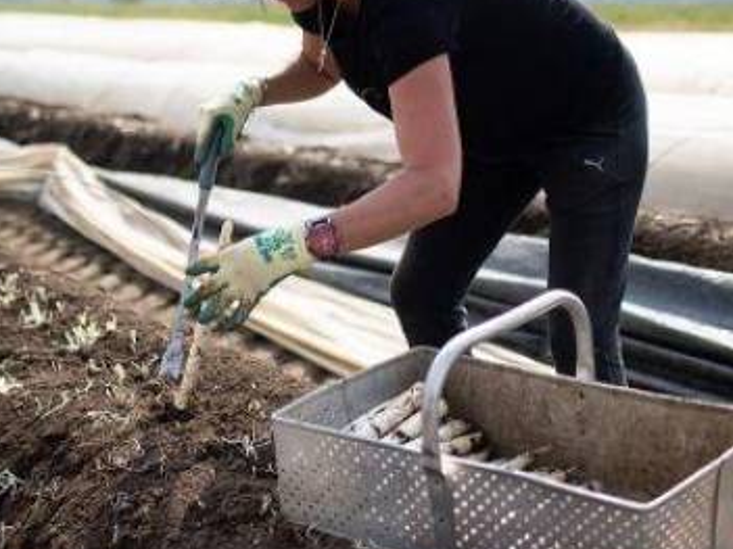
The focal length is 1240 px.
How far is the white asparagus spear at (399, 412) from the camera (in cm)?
265.8
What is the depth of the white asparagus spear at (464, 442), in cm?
265.2
